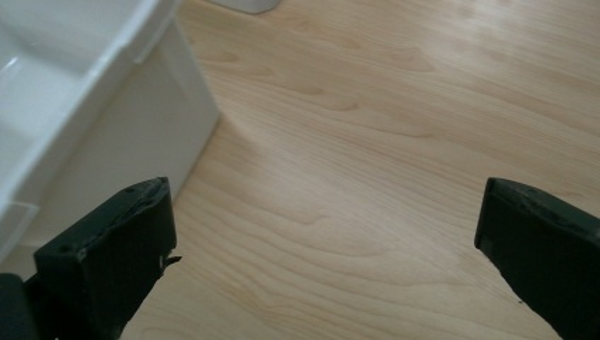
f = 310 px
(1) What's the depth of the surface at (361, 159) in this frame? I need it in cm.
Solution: Depth: 24.0 cm.
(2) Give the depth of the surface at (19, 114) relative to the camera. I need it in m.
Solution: Roughly 0.271 m.
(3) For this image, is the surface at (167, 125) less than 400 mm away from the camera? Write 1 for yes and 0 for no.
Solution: 1
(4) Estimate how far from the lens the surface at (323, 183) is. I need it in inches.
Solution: Roughly 9.3 in from the viewpoint.
